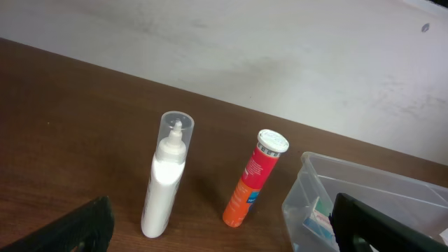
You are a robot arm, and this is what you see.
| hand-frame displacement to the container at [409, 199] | 29.7 cm right, 19.2 cm down, 20.2 cm forward |
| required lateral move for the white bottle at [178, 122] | left |
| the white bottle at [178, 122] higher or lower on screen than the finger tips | higher |
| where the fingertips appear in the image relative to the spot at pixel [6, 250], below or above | above |
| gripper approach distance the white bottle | 11.0 cm |
